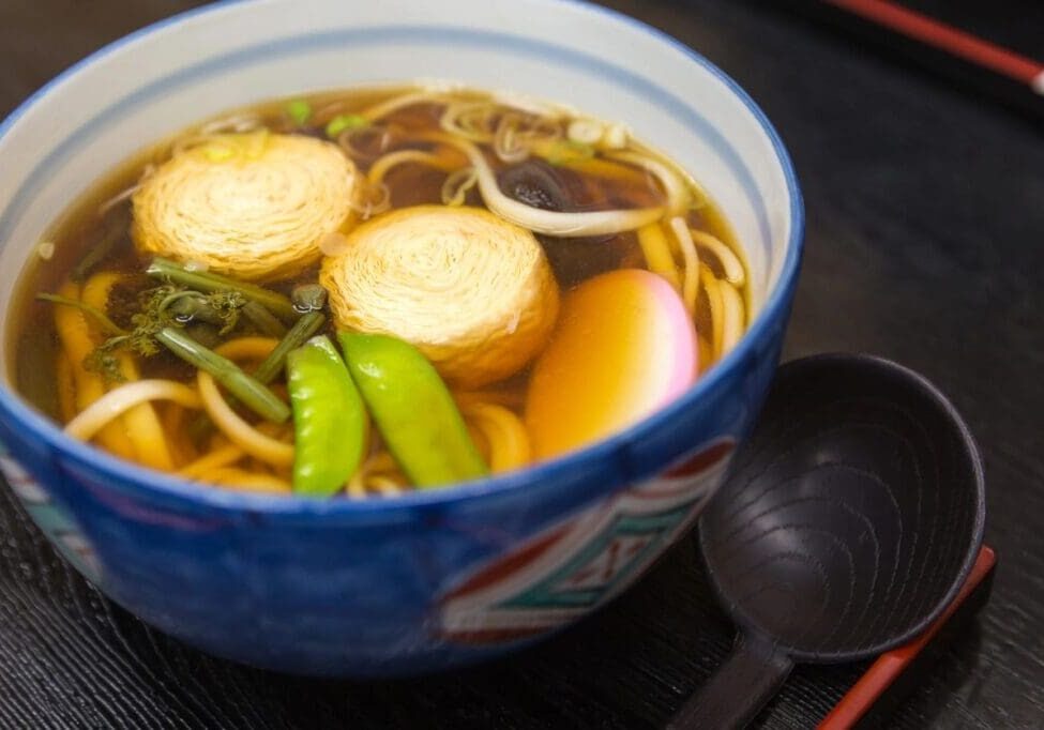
[request] Report the depth value at the green snow pea pod at column 324, row 419. A rough figure will do.
[reply] Approximately 31 centimeters
